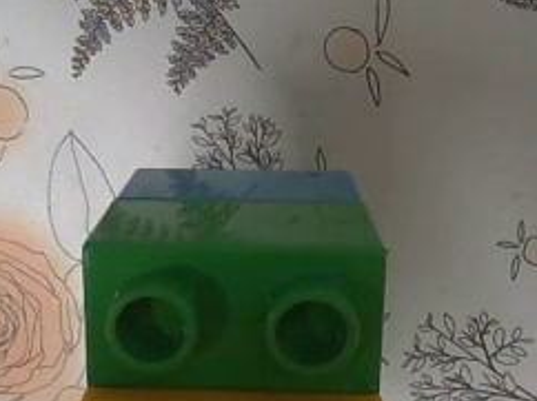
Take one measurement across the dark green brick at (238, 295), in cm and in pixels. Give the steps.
Real size ≈ 3.1 cm
Edge pixels: (84, 292), (381, 298)
Apparent size = √((381 − 84)² + (298 − 292)²) = 297 px
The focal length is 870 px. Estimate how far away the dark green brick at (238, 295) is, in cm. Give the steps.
Distance from the camera = focal length × real size / apparent size = 870 × 3.1 / 297 = 9.1 cm
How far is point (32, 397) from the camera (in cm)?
18.3
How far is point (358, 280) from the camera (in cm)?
8.9
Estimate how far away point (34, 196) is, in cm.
17.2
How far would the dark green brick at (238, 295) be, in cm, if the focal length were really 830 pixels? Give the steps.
Distance from the camera = focal length × real size / apparent size = 830 × 3.1 / 297 = 8.7 cm
